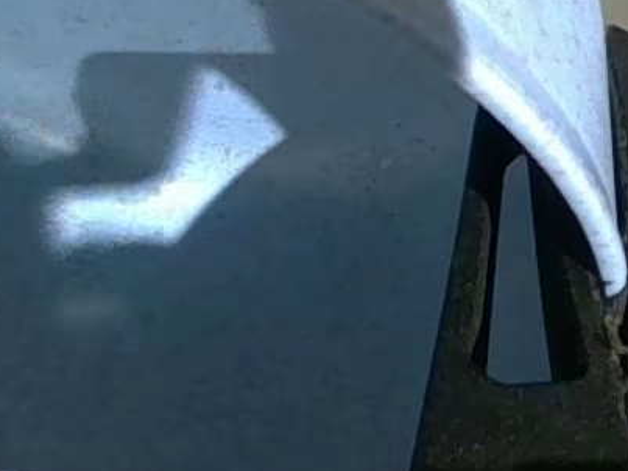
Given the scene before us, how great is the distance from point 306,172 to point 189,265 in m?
0.026

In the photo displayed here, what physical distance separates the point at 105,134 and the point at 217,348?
4.2 cm

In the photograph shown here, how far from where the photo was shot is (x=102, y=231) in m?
0.190

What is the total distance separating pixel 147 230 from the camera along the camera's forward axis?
0.189 metres

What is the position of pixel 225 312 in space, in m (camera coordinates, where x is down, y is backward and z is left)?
(0.013, -0.184, 0.015)

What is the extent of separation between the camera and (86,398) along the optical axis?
0.603 ft

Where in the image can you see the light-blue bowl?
[28,58]

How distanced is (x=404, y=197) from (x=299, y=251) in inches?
0.82

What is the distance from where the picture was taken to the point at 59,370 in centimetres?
18.5

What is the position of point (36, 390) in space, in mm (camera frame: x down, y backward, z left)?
(25, -183, 45)

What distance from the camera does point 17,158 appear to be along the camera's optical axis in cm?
18.7

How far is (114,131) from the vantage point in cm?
18.6

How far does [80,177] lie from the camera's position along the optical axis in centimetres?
18.9

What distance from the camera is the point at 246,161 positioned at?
185 mm
